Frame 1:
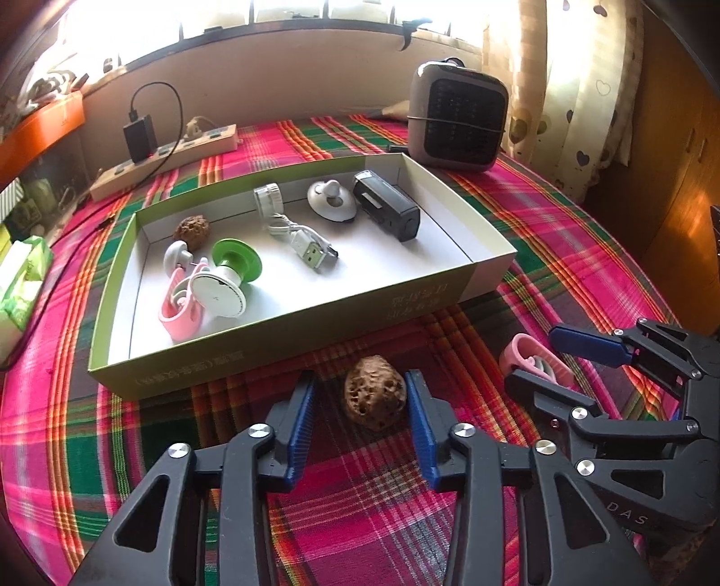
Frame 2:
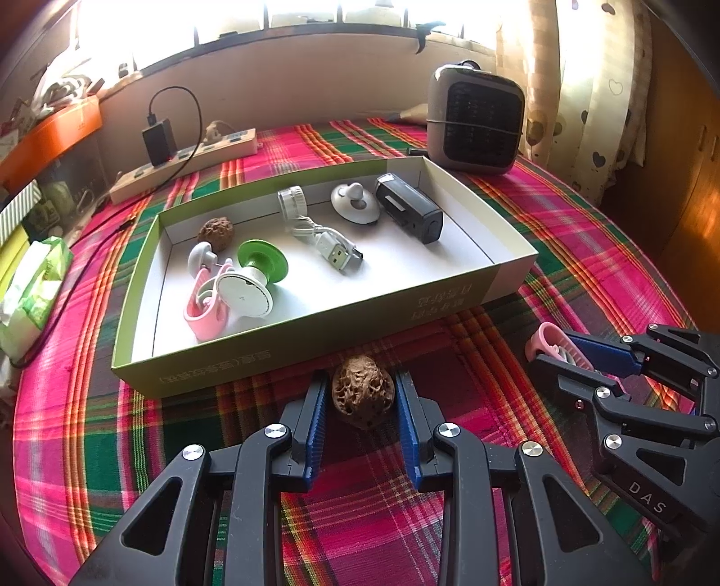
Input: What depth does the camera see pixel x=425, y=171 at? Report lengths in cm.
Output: About 22.8cm
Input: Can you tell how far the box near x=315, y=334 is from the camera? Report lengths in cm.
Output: About 12.0cm
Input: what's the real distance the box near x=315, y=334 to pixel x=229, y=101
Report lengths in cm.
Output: About 52.8cm
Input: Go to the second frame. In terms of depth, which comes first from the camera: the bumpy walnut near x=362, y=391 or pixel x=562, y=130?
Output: The bumpy walnut near x=362, y=391
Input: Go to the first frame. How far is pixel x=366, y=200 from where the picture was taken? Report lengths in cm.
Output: About 19.7cm
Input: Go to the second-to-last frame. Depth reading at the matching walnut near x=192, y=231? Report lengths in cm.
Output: About 16.2cm
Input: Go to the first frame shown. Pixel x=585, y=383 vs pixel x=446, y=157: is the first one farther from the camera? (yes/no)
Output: No
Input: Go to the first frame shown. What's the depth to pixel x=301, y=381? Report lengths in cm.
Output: About 10.7cm
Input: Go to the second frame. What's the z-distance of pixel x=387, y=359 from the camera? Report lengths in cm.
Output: About 13.9cm
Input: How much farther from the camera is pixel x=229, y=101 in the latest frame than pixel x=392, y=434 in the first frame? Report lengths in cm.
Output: 26.2cm
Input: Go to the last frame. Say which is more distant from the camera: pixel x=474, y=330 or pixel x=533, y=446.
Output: Pixel x=474, y=330
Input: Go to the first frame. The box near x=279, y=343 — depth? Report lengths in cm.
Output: About 11.9cm
